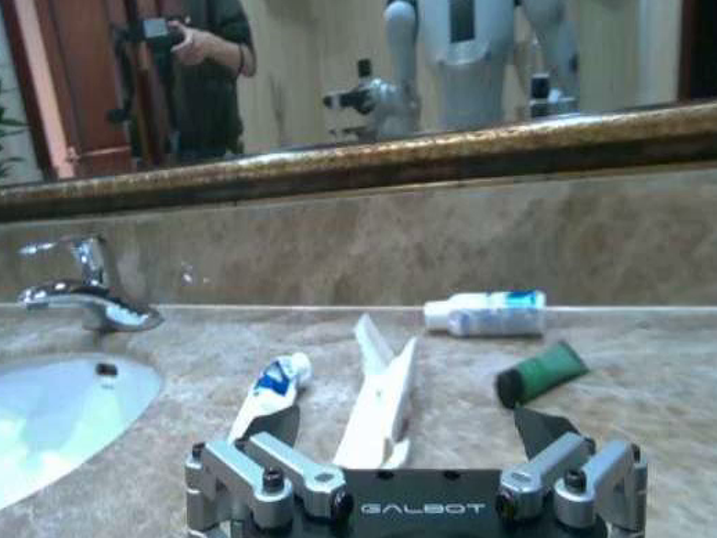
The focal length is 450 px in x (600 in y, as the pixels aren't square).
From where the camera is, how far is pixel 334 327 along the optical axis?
2.045 ft

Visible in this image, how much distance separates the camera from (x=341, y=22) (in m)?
2.943

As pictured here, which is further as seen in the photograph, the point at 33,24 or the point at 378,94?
the point at 33,24

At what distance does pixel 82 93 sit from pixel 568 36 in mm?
2348

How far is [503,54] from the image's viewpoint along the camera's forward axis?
130.6 cm

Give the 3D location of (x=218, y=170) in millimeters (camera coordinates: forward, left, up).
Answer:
(695, 212, 112)

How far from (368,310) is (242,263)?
0.218m

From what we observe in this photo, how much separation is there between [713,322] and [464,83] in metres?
0.977

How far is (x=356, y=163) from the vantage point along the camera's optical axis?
612 millimetres

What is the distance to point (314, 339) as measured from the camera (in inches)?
23.58

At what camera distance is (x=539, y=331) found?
0.505m

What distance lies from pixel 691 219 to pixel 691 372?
15.8cm

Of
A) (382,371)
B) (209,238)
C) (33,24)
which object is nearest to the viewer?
(382,371)

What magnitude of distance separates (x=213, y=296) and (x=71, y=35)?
88.74 inches

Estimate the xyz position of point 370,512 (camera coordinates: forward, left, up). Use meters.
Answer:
(0.126, -0.003, -0.052)

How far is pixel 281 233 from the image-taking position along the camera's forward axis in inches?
27.20

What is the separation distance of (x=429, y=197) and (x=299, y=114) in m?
2.379

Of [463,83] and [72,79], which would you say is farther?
[72,79]

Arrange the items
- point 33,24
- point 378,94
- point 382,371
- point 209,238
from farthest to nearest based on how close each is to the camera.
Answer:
point 33,24
point 378,94
point 209,238
point 382,371

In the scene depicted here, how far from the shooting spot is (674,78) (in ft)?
4.523

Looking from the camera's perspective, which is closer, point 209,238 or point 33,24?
point 209,238

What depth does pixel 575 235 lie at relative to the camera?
0.539 m

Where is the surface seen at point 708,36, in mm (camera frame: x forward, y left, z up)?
(1316, -1079, 539)
